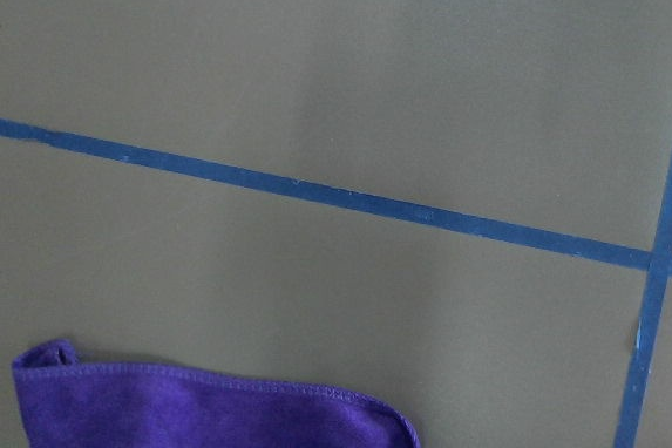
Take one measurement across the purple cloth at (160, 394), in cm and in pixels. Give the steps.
Physical size ≈ 18.7 cm
Endpoints: (18, 394), (362, 394)
Size in pixels = 362 − 18 = 344 px
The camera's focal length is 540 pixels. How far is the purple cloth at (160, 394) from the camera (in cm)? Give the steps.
Distance from the camera = focal length × physical size ÷ size in pixels = 540 × 18.7 ÷ 344 = 29.4 cm
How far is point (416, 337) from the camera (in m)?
0.28
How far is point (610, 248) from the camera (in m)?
0.28
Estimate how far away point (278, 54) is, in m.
0.30
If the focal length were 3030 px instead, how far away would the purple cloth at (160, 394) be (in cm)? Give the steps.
Distance from the camera = focal length × physical size ÷ size in pixels = 3030 × 18.7 ÷ 344 = 164.7 cm
